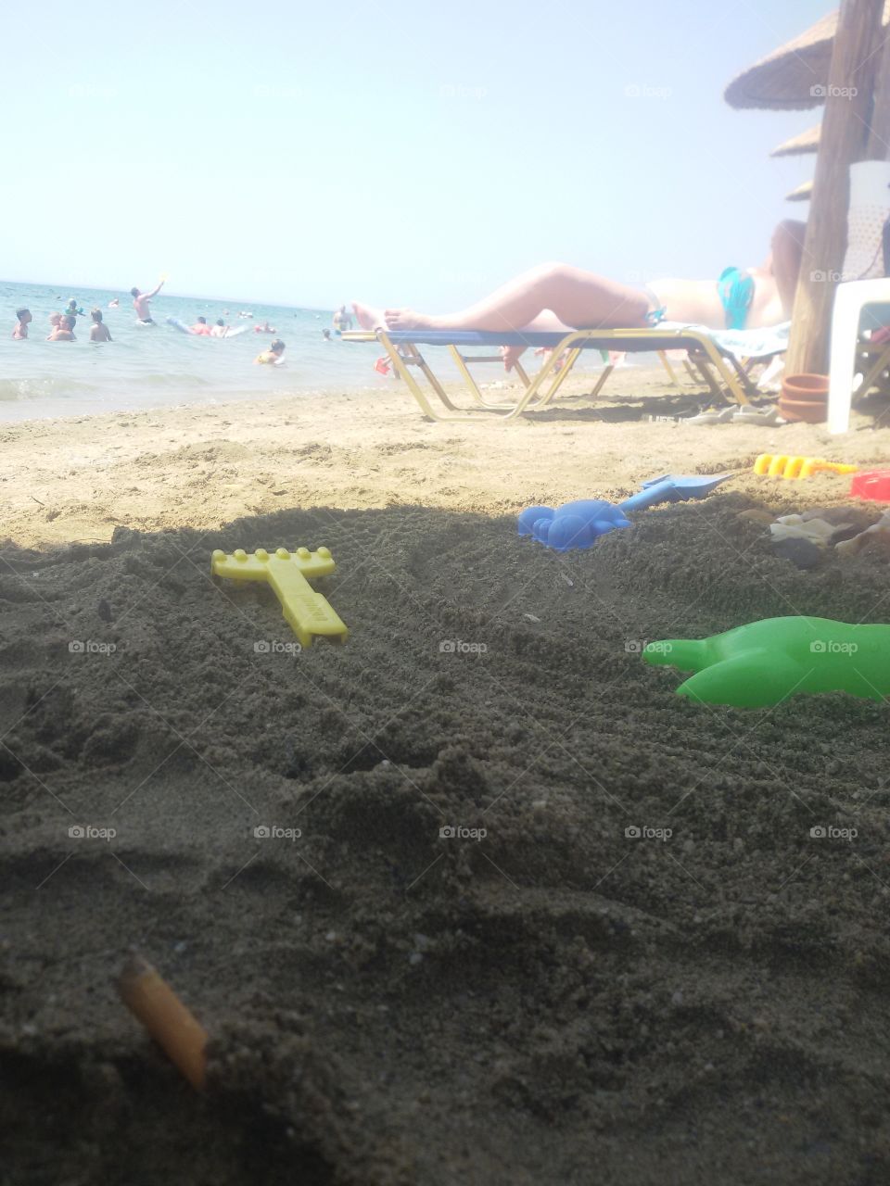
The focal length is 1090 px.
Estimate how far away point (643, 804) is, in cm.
140.2
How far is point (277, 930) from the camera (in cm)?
122.5
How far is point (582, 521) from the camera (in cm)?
210.8
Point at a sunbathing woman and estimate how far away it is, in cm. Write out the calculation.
Pixel: (619, 301)
Opposite edges: (360, 322), (794, 283)
Size in the image = √((794 - 360)² + (322 - 283)²) = 436 px
Actual size ≈ 155.1 cm
Depth = focal length × actual size / size in the image = 1090 × 155.1 / 436 = 387.8 cm
